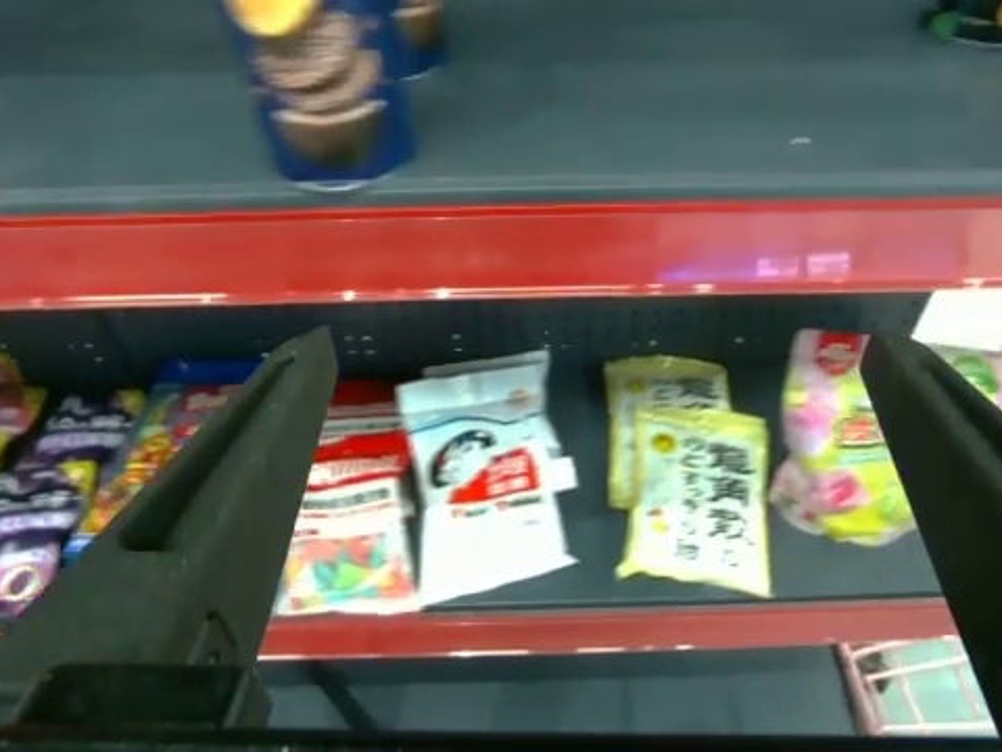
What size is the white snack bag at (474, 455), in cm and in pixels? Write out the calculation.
Real size ≈ 20.7 cm
Edge pixels: (461, 377), (498, 585)
Size in pixels = √((498 - 461)² + (585 - 377)²) = 211 px
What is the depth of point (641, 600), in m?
0.602
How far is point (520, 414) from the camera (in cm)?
67.8
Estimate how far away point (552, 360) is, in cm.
77.5
